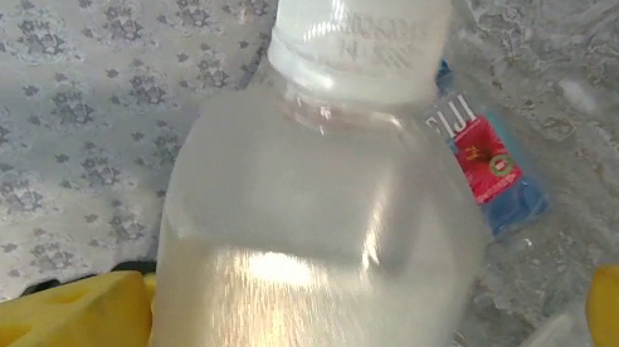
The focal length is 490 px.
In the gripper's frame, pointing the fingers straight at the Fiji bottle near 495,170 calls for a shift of 74 mm right and 80 mm down.
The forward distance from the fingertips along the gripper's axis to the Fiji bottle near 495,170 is 168 mm.
